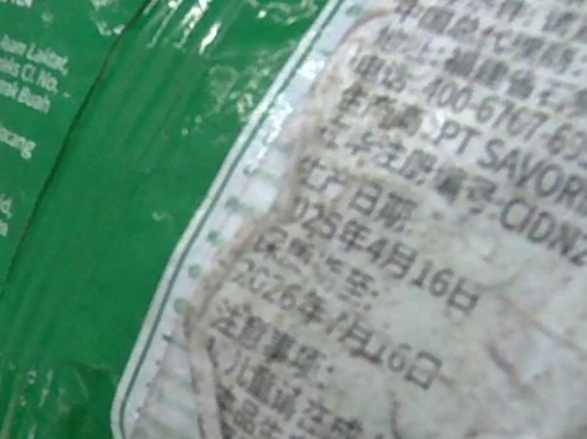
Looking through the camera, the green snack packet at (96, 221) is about 2.1in away.
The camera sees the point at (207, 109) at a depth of 2.0in.
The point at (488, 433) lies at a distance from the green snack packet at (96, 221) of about 1.4in.
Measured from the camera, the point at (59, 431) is 2.0in away.
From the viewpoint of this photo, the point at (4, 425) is 2.2in away.
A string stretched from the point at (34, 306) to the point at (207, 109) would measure 0.9in.
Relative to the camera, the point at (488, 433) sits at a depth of 1.8in.
